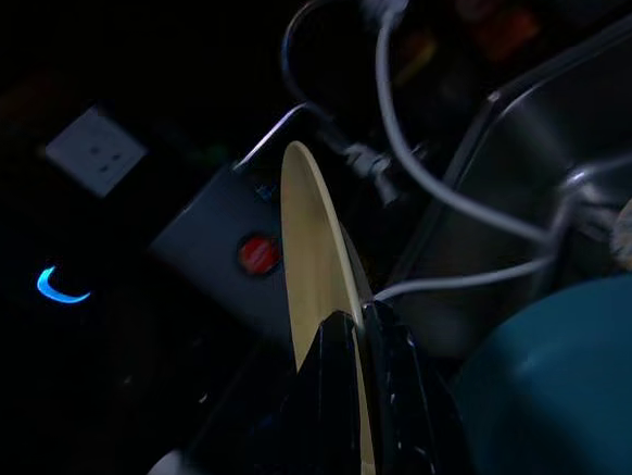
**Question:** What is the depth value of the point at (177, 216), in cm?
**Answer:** 45.6 centimetres from the camera.

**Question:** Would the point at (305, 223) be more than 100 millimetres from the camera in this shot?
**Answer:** yes

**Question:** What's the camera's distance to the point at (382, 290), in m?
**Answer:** Around 0.550 metres.

